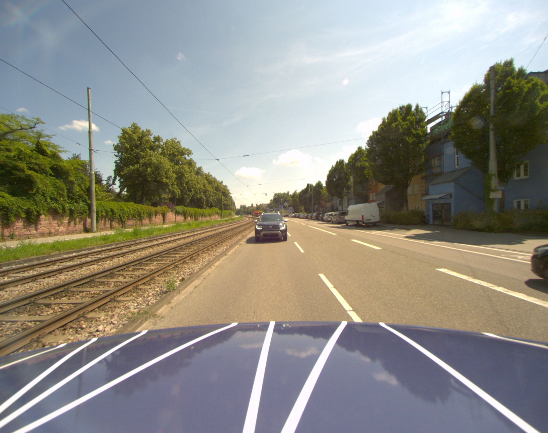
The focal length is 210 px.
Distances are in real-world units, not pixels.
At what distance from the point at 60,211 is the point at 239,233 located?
12527 millimetres

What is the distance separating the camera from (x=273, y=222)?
13.5 metres

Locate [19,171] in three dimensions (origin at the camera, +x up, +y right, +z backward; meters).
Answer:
(2.65, -15.09, -12.52)

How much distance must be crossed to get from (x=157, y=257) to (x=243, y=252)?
11.2 ft

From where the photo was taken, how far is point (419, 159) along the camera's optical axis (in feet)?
71.7

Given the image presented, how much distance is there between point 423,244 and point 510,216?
24.0 ft

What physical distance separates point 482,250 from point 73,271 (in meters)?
15.5

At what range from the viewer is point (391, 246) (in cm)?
984

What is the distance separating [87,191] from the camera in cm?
1706

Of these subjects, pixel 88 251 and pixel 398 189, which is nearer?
pixel 88 251

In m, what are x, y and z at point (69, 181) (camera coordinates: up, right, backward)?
(2.54, -14.70, -15.16)

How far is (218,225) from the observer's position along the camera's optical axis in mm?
31232

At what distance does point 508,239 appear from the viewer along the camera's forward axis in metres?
12.0

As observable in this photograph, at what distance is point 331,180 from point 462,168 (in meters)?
26.7

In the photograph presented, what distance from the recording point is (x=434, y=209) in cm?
2047

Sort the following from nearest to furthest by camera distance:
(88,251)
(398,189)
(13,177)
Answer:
(88,251), (13,177), (398,189)

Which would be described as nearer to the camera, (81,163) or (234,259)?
(234,259)

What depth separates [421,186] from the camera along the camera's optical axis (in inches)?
1018

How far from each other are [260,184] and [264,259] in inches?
929

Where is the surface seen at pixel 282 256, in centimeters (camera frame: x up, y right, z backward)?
(-155, 32, -820)

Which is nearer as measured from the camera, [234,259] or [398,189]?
[234,259]

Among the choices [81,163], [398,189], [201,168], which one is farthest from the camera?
[201,168]

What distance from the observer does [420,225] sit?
21929mm
